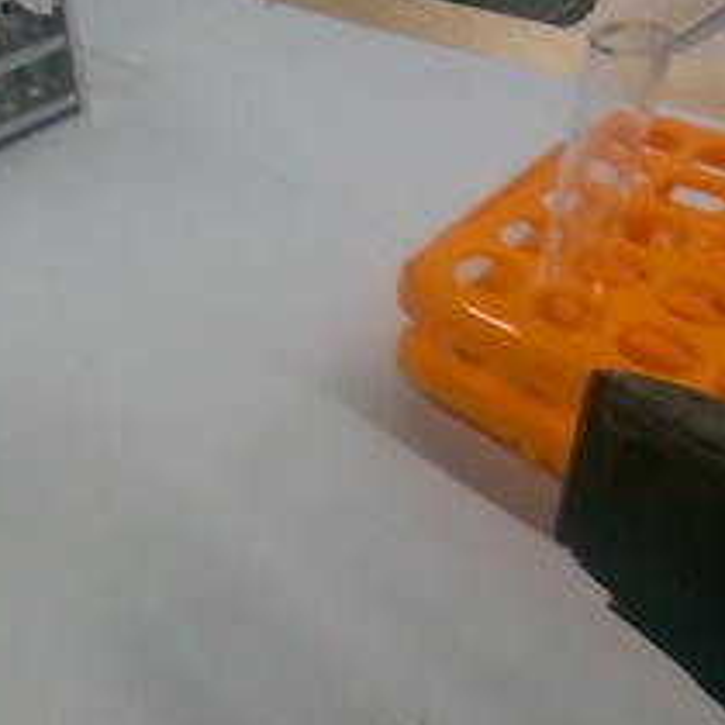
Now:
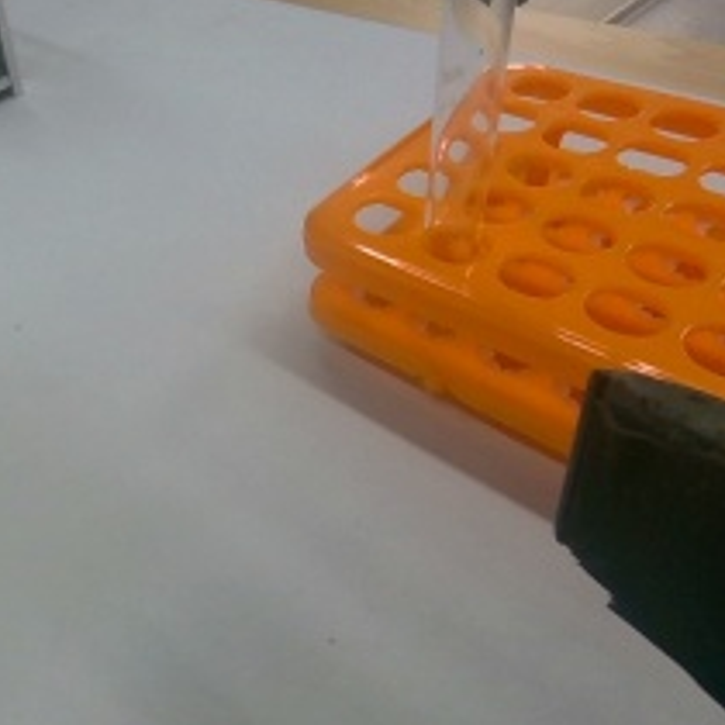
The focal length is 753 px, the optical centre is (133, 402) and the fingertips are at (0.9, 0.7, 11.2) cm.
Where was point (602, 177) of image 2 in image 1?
out of view
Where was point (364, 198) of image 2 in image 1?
[464, 250]
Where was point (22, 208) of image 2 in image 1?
[90, 233]
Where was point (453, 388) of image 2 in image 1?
[553, 457]
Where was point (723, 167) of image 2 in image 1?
out of view
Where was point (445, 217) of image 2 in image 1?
[557, 277]
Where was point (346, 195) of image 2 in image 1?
[446, 245]
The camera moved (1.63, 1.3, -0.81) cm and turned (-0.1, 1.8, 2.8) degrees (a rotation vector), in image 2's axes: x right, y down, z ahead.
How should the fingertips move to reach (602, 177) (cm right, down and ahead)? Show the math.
Match in image 1: out of view, so can't triangulate
Depth ≈ 21.6 cm
Right of the camera ≈ 13.6 cm
Down from the camera ≈ -6.5 cm
From the fingertips = (right, down, depth) − fingertips = (13.6, -6.5, 21.6) − (0.9, 0.7, 11.2) = (12.7, -7.2, 10.4) cm
Would the fingertips close on that exact spot? no
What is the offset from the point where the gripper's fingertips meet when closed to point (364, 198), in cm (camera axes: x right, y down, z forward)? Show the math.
Match in image 1: (464, 250)
Lens distortion: small
With the camera's turn undone = (464, 250) rotated by (0.1, -1.8, -2.8) degrees = (429, 235)
Disparity in x = 429 − 364 = 65 px
Pixels from centre = 429 − 133 = 296 px
Depth = (focal length × move right − pixels from centre × move ahead) / disparity = (753 × 1.63 − 296 × (-0.81)) / 65 = (1227.39 − (-239.76)) / 65 = 1467.15 / 65 = 22.6 cm
Right of the camera = (x − centre x) × depth / focal length = (364 − 133) × 22.6 / 753 = 6.9 cm
Down from the camera = (y − centre y) × depth / focal length = (198 − 402) × 22.6 / 753 = -6.1 cm
From the fingertips = (right, down, depth) − fingertips = (6.9, -6.1, 22.6) − (0.9, 0.7, 11.2) = (6.0, -6.8, 11.4) cm
Would the fingertips close on that exact spot? no
